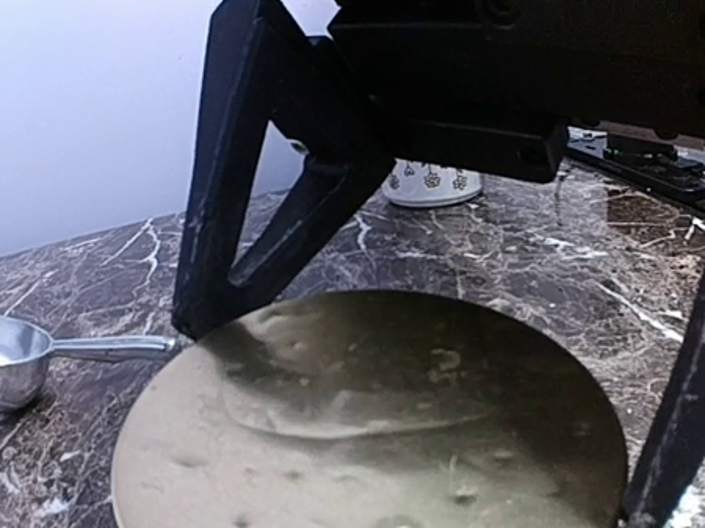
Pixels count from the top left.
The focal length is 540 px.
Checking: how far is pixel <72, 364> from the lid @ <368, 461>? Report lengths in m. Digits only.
0.252
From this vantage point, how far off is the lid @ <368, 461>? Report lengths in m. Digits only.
0.073
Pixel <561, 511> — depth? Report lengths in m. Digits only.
0.061
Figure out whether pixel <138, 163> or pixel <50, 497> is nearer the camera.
pixel <50, 497>
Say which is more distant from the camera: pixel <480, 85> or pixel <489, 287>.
pixel <489, 287>
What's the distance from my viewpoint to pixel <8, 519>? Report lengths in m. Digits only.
0.161
